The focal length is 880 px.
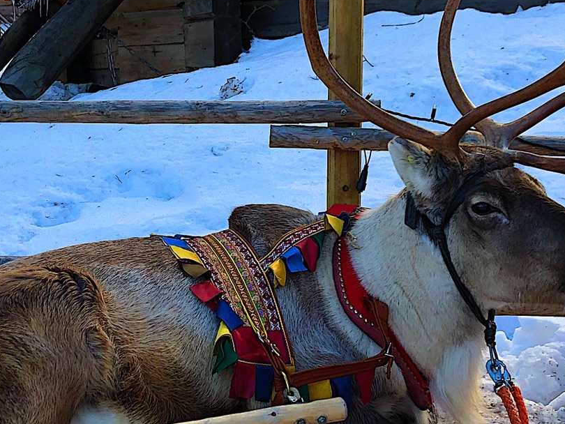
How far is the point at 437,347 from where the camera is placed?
286 centimetres

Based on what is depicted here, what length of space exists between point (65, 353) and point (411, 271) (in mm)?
1129

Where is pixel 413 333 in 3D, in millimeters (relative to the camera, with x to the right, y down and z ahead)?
(417, 391, 2870)

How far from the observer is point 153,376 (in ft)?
8.75

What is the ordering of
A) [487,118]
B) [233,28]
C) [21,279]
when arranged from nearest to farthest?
[21,279] → [487,118] → [233,28]

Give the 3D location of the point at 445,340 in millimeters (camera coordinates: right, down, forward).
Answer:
(517, 411, 2862)

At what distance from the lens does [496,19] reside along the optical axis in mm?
8169

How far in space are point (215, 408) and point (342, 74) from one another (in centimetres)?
174

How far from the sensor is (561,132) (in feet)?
21.1

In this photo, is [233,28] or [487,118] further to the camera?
[233,28]

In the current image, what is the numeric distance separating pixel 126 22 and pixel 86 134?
6.56ft

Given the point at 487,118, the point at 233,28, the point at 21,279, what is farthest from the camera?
the point at 233,28

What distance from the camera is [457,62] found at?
7.26 meters

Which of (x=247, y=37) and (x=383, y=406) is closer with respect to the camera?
(x=383, y=406)

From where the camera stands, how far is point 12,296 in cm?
252

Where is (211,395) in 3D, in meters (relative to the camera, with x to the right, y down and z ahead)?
(-0.23, 0.58, 2.77)

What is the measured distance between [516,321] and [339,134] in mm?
1268

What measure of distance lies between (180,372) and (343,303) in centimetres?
58

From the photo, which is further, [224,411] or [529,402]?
[529,402]

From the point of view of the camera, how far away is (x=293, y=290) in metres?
2.95

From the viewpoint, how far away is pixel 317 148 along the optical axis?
3.83 metres

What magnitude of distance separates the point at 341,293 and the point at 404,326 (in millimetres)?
227

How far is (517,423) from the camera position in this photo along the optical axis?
2614 mm
